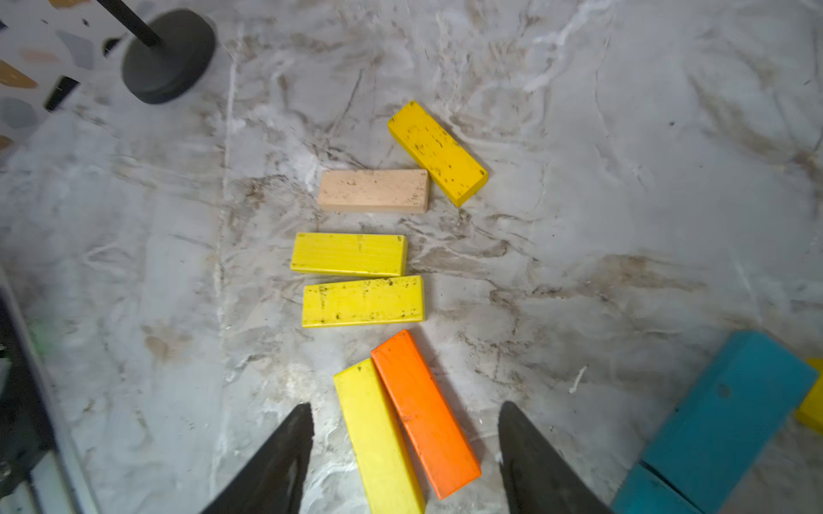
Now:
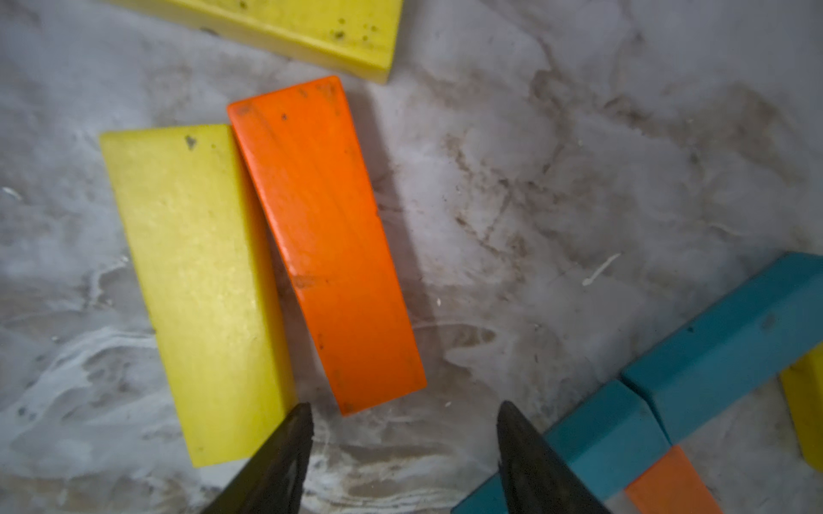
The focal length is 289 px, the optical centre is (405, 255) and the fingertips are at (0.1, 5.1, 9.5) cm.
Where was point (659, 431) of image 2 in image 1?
[679, 498]
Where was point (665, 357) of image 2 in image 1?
[662, 436]
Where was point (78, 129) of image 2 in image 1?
[322, 373]
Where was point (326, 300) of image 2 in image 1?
[418, 427]
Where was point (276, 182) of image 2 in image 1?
[390, 376]
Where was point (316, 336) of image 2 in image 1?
[417, 447]
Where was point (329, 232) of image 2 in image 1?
[413, 392]
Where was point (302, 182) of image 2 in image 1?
[399, 373]
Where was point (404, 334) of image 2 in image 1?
[461, 443]
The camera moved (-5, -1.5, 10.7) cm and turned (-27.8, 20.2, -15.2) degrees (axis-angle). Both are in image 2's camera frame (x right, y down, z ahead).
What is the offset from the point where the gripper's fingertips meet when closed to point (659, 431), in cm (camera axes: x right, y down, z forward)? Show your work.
Match in image 1: (679, 498)
Lens distortion: small
With the camera's turn undone = (679, 498) rotated by (27.8, -20.2, 15.2) degrees = (464, 326)
Shift in x = 464 − 659 = -195 px
Pixels from centre = 464 − 405 = 59 px
Depth = (focal length × move right − pixels from centre × move ahead) / shift = (289 × (-5) − 59 × 10.7) / (-195) = (-1445 − 631.3) / (-195) = -2076.3 / (-195) = 10.6 cm
Right of the camera ≈ 9.4 cm
Down from the camera ≈ 6.1 cm
From the fingertips = (right, down, depth) − fingertips = (9.4, 6.1, 10.6) − (0.1, 5.1, 9.5) = (9.3, 1.0, 1.1) cm
If I closed now, would that point be between the fingertips? no
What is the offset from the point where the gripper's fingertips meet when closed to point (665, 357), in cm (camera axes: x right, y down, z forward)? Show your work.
Match in image 1: (662, 436)
Lens distortion: small
With the camera's turn undone = (662, 436) rotated by (27.8, -20.2, 15.2) degrees = (473, 292)
Shift in x = 473 − 665 = -192 px
Pixels from centre = 473 − 405 = 68 px
Depth = (focal length × move right − pixels from centre × move ahead) / shift = (289 × (-5) − 68 × 10.7) / (-192) = (-1445 − 727.6) / (-192) = -2172.6 / (-192) = 11.3 cm
Right of the camera ≈ 10.2 cm
Down from the camera ≈ 3.7 cm
From the fingertips = (right, down, depth) − fingertips = (10.2, 3.7, 11.3) − (0.1, 5.1, 9.5) = (10.1, -1.4, 1.8) cm
If I closed now, would that point be between the fingertips? no
